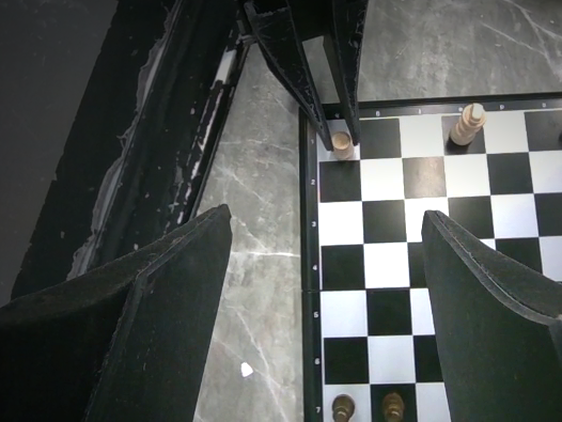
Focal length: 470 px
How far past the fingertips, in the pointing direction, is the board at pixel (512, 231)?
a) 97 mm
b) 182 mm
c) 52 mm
a)
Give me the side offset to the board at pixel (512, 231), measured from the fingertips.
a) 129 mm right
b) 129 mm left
a)
